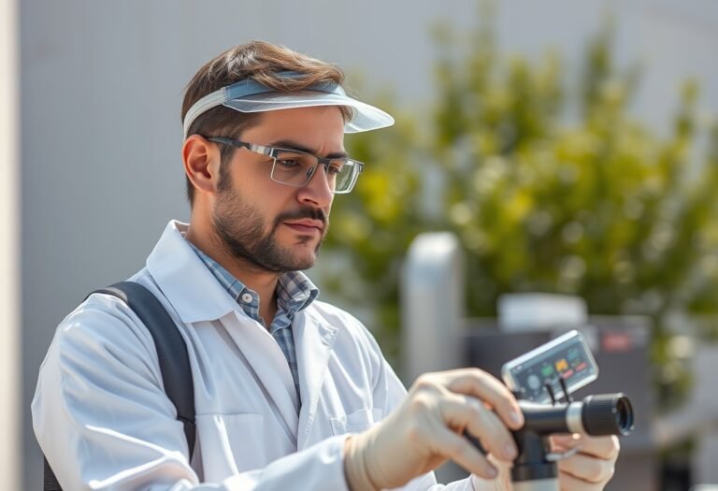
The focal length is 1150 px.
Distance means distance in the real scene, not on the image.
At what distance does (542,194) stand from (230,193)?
718 cm

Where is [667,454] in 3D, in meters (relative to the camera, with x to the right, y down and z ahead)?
(2.85, 1.93, 10.69)

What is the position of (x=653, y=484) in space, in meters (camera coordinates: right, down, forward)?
(1.85, 1.50, 7.25)

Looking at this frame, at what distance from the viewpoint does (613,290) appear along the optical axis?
955 cm

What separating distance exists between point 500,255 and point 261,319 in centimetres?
687

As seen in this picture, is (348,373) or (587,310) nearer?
(348,373)

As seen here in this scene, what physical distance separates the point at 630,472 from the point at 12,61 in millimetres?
4420

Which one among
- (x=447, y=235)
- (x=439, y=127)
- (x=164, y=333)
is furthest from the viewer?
(x=439, y=127)

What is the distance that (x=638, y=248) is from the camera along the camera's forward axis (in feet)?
31.3

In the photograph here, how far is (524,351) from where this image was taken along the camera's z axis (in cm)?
691

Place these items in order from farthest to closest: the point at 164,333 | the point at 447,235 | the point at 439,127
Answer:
the point at 439,127, the point at 447,235, the point at 164,333

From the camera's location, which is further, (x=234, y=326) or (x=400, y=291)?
(x=400, y=291)

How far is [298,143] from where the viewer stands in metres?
2.29

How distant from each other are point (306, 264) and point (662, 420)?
804cm

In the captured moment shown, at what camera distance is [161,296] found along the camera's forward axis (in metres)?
2.23

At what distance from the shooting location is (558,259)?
9539 millimetres

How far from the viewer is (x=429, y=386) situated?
162 cm

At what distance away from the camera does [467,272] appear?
957cm

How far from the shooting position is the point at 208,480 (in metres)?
2.01

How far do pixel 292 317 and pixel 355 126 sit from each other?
0.45m

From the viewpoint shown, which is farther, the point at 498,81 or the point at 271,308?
the point at 498,81

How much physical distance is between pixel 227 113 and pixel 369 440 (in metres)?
0.92

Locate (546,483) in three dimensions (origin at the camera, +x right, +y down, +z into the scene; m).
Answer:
(0.27, 0.34, 1.64)
